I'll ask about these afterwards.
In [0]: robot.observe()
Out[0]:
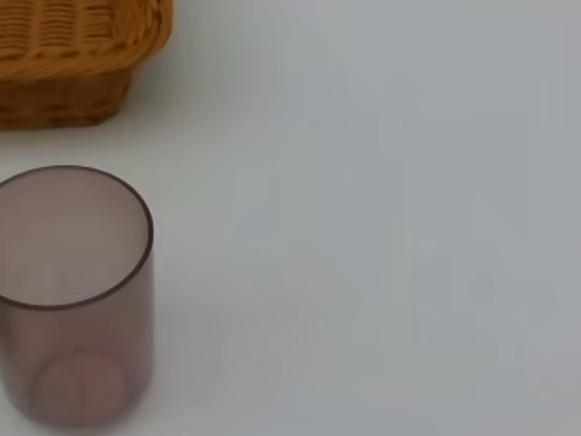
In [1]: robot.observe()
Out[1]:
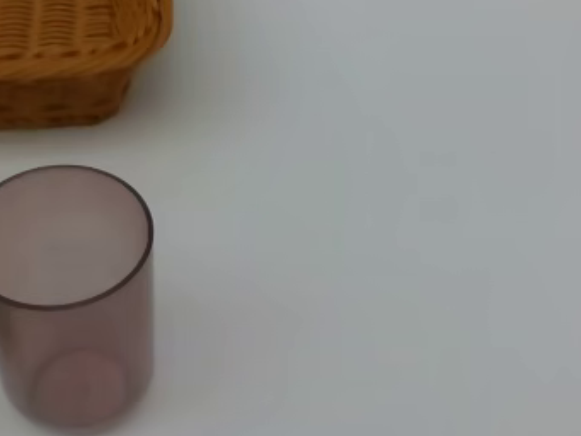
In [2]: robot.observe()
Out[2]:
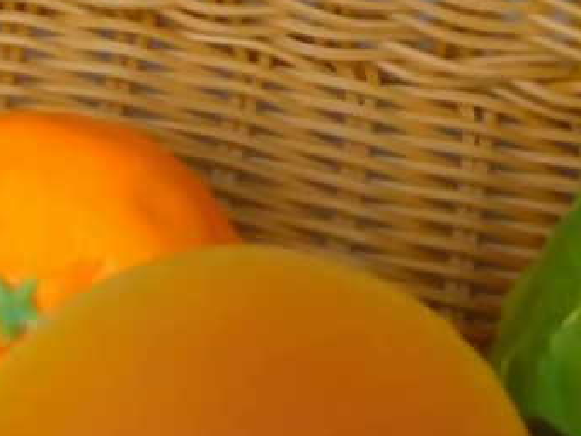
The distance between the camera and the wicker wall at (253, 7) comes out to 22.4cm.
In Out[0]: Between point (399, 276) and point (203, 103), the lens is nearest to point (399, 276).
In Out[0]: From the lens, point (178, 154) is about 54.5cm away.
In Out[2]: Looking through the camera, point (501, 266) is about 22.6cm away.
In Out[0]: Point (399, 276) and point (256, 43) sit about 19.6cm from each other.
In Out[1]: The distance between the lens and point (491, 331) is 47.4cm.
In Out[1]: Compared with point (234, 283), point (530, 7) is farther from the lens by 17.5cm.
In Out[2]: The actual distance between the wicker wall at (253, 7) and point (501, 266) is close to 7.7cm.
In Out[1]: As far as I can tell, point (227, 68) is 59.9cm from the camera.
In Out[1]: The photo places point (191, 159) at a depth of 54.2cm.
